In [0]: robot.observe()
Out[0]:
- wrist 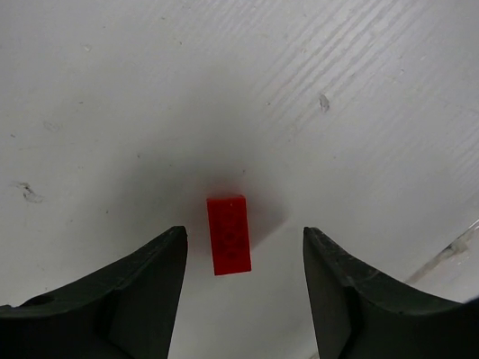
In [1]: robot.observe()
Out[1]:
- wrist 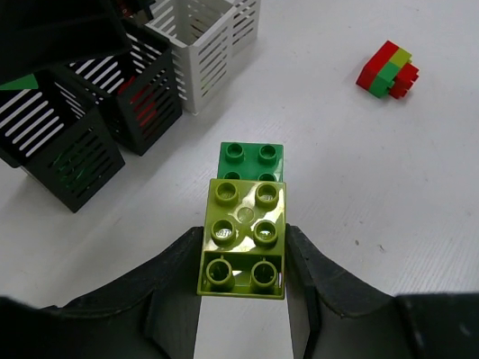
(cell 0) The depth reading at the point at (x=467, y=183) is seven inches.
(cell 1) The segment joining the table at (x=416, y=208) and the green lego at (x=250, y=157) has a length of twelve inches.
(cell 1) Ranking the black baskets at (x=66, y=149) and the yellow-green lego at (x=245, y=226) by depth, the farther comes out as the black baskets.
